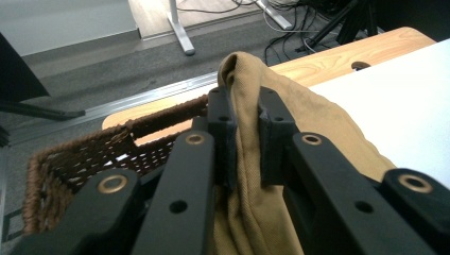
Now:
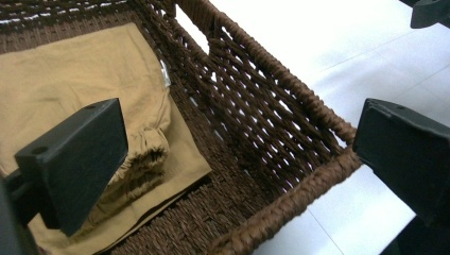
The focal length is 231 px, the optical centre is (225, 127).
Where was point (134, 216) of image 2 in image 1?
out of view
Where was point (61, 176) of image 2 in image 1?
on the gripper
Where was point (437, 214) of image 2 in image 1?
on the gripper
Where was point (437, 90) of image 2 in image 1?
out of view
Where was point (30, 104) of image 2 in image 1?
out of view
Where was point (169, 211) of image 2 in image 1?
out of view
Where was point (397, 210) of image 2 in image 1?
out of view
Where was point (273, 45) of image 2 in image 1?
hidden
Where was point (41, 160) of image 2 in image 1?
on the gripper
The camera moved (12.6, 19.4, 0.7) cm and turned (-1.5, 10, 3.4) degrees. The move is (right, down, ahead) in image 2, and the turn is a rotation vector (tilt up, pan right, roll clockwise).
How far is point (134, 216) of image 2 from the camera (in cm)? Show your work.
In image 1: out of view, so can't triangulate
Depth by eye ≈ 18.0 cm
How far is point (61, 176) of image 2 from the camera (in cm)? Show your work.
In image 1: it moves with the camera, so can't triangulate
Depth by eye ≈ 5.8 cm
